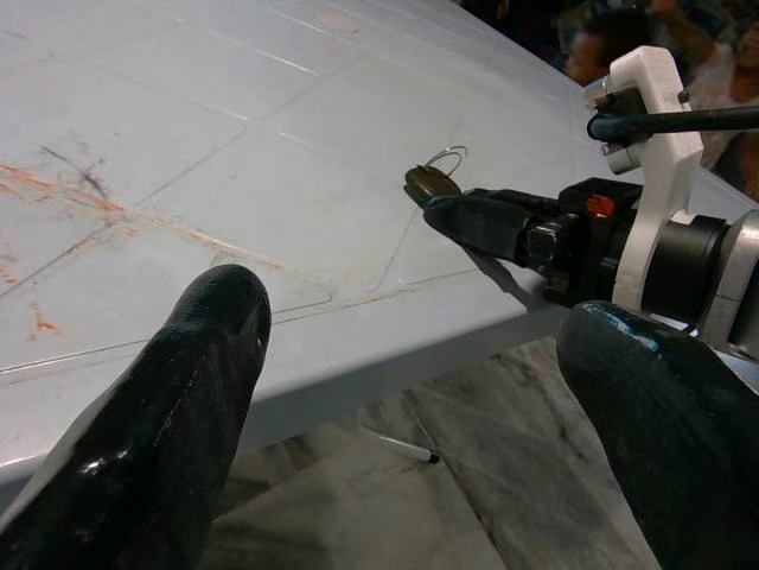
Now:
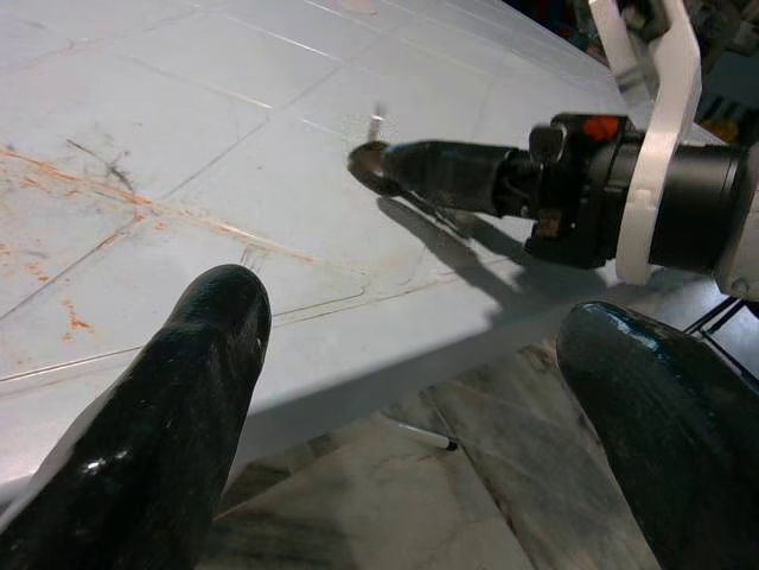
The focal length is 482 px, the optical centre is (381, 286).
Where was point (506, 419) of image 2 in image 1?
[489, 432]
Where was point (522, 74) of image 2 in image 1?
[500, 92]
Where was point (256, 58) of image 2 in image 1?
[237, 72]
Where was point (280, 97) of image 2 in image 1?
[258, 110]
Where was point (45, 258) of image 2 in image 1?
[13, 261]
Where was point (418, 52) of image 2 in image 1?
[397, 69]
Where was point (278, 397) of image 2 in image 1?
hidden
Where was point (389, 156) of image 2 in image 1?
moved
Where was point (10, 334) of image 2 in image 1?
out of view
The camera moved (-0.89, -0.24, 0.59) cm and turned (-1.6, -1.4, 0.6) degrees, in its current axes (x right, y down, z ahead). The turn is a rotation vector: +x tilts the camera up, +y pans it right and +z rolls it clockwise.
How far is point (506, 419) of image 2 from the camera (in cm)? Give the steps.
In image 1: (489, 432)
Lens distortion: small
Corrected for the turn = (489, 432) rotated by (1.6, 1.4, -0.6) degrees = (502, 417)
Parallax in x = 502 - 506 = -4 px, too small to triangulate
Depth by eye ≈ 102.4 cm
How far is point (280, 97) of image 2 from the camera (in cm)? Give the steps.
In image 1: (258, 110)
Lens distortion: small
Corrected for the turn = (258, 110) rotated by (1.6, 1.4, -0.6) degrees = (267, 97)
Parallax in x = 267 - 280 = -13 px
Pixels from centre = 267 - 381 = -114 px
Depth = (focal length × move right - pixels from centre × move ahead) / parallax = (482 × (-0.89) - (-114) × 0.59) / (-13) = (-428.98 - (-67.26)) / (-13) = -361.72 / (-13) = 27.8 cm
